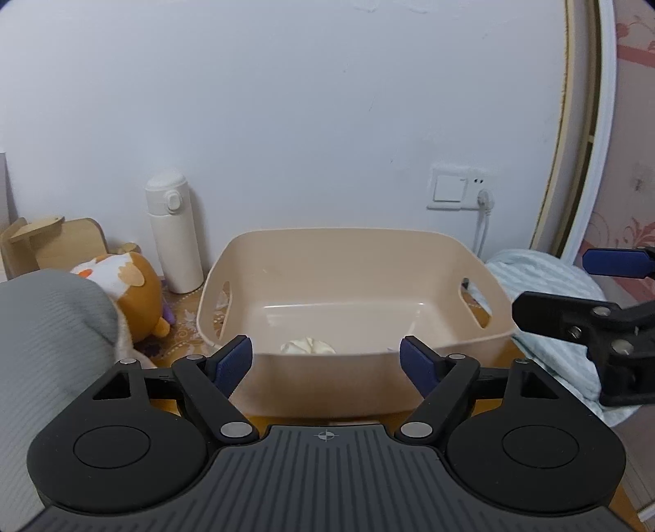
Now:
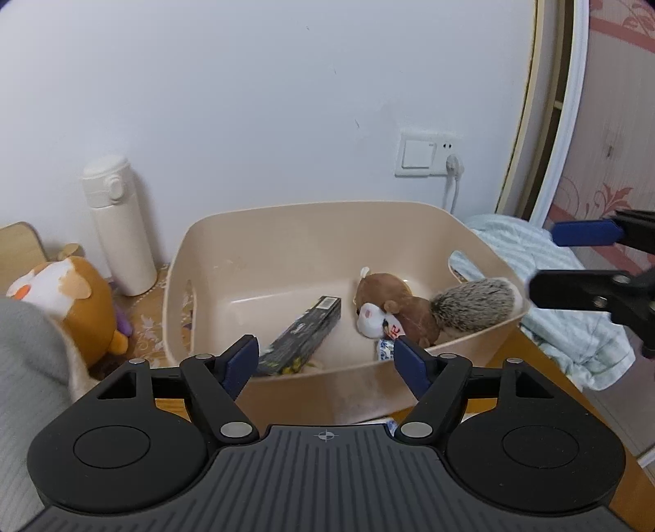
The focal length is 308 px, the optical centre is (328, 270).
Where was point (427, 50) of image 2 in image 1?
[457, 88]
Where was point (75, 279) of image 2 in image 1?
[132, 270]
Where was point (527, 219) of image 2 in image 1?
[559, 255]
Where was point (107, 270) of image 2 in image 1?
[160, 270]
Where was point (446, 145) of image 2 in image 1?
[478, 181]
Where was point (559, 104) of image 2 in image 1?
[592, 138]
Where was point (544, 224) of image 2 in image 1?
[575, 260]
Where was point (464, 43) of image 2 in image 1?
[493, 80]
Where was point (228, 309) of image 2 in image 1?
[260, 312]
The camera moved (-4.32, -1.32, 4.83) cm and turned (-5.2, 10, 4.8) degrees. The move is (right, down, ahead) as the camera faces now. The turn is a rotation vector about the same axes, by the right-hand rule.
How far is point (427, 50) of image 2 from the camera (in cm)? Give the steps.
In image 1: (457, 88)
Lens distortion: too large to triangulate
Estimated depth ≈ 39.9 cm
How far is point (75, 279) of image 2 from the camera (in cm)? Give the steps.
In image 1: (132, 270)
Lens distortion: too large to triangulate
Estimated depth ≈ 22.4 cm
